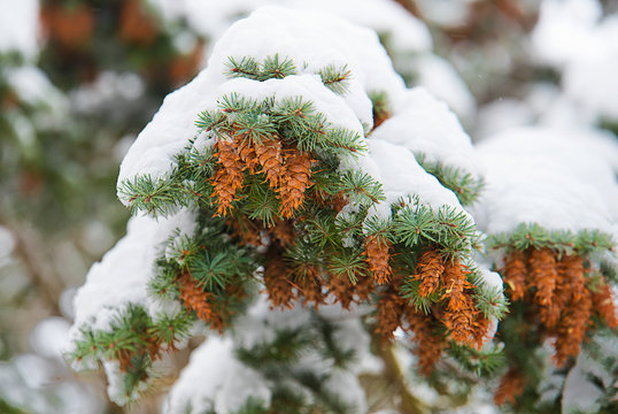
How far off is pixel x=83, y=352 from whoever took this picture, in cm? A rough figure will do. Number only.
48
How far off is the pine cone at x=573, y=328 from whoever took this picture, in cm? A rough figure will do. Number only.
51
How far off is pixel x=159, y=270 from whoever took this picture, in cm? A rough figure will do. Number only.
49
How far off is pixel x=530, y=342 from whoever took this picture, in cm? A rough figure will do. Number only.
56
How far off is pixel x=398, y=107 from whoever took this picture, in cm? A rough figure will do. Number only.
54
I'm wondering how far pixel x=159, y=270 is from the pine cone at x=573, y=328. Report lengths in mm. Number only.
302
